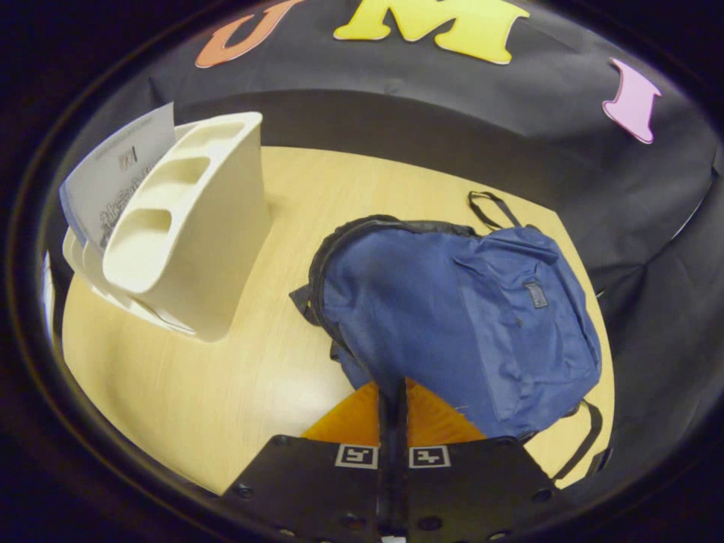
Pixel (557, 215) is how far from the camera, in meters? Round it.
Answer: 0.43 meters
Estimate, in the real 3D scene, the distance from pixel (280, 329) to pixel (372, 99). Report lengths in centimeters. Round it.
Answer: 42 centimeters
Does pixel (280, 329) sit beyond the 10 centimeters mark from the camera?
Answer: Yes
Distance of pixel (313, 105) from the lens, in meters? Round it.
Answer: 0.34 meters
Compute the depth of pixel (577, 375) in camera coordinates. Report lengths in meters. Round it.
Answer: 0.18 meters
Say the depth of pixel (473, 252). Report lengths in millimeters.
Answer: 254 millimeters
